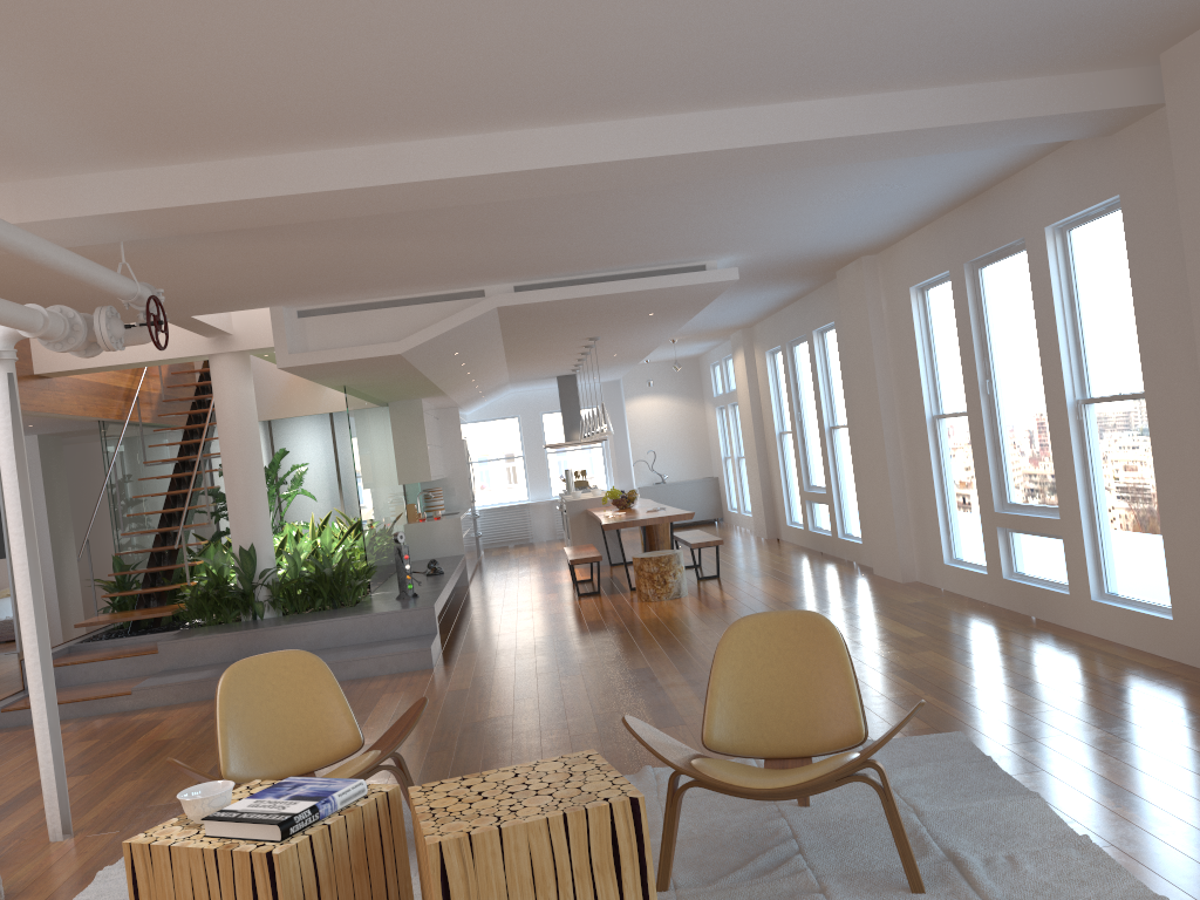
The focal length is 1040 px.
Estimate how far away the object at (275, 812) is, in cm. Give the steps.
Edge pixels: (202, 824), (367, 785)
Physical size ≈ 45.7 cm
Apparent size = √((367 - 202)² + (824 - 785)²) = 170 px
Distance from the camera = focal length × physical size / apparent size = 1040 × 45.7 / 170 = 279.6 cm
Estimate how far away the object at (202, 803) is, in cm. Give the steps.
Edge pixels: (183, 809), (234, 784)
Physical size ≈ 15.8 cm
Apparent size = √((234 - 183)² + (809 - 784)²) = 57 px
Distance from the camera = focal length × physical size / apparent size = 1040 × 15.8 / 57 = 288.3 cm
